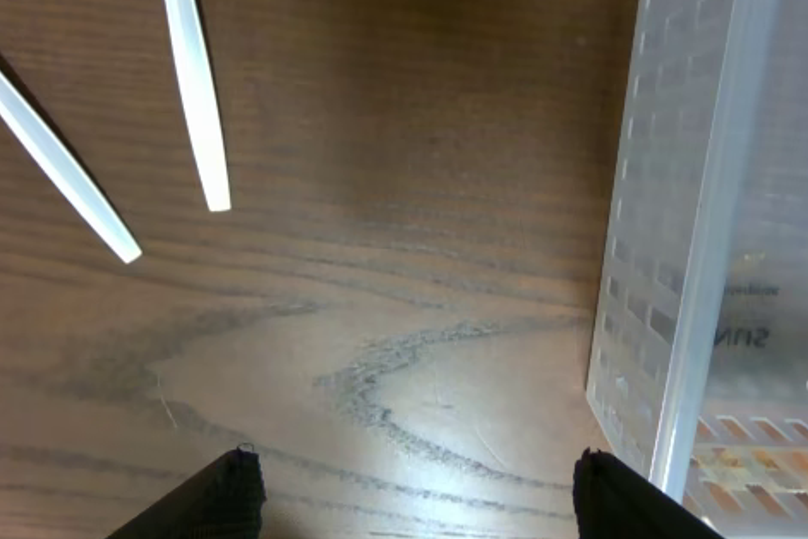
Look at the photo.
Operator: Please indicate whether the gripper jaws are to the right or left of the spoon at [62, 174] in the image.
Robot: Right.
Operator: what vertical direction in the picture gets the gripper away from the spoon at [62, 174], down or up?
Robot: Down.
